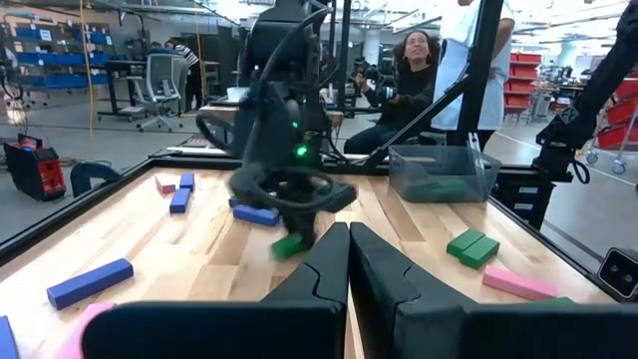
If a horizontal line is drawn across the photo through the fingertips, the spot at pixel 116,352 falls below it.
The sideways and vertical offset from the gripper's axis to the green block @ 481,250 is 0.211 metres right and 0.185 metres down.
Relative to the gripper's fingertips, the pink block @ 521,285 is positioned 0.225 metres right, 0.187 metres down and 0.216 metres forward.
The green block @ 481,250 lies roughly 0.403 metres from the fingertips.
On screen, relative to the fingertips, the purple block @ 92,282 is lower.
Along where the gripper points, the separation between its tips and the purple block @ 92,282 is 0.188 metres.
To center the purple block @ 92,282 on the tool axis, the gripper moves 0.256 metres left and 0.163 metres down.
